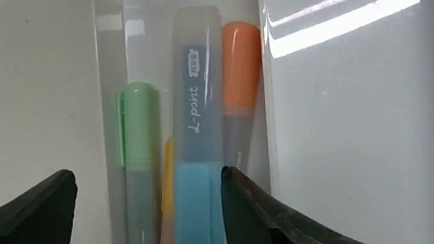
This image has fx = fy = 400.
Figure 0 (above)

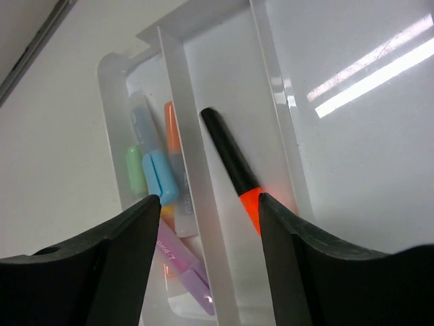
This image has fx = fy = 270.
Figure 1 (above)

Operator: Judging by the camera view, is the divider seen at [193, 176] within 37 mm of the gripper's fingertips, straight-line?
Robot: No
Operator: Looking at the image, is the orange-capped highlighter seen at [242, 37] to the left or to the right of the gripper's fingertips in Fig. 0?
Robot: Right
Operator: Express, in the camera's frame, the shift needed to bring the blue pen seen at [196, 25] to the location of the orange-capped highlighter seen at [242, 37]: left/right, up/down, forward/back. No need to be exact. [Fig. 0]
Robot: 20 mm right, 10 mm down, 18 mm back
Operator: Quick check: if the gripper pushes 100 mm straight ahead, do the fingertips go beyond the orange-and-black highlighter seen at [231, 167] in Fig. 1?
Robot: Yes
